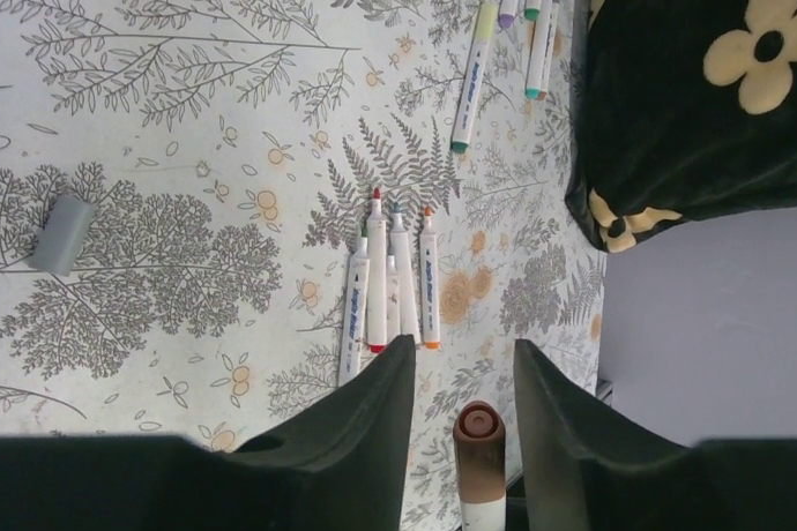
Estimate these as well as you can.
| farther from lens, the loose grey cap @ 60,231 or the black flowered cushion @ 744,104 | The black flowered cushion |
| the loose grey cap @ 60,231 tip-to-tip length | 3.0 cm |
